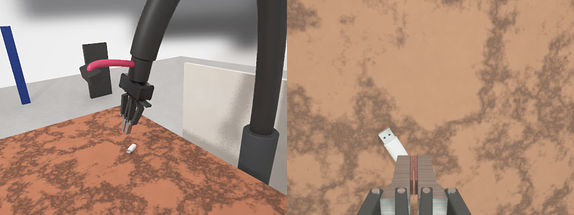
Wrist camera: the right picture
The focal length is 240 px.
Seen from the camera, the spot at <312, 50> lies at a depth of 19.0 cm.
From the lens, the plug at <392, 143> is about 22.0 cm away.
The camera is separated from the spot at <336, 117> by 20.9 cm.
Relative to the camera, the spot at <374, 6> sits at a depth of 19.7 cm.
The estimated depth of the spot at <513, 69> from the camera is 25.2 cm.
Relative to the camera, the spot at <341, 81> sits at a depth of 20.3 cm.
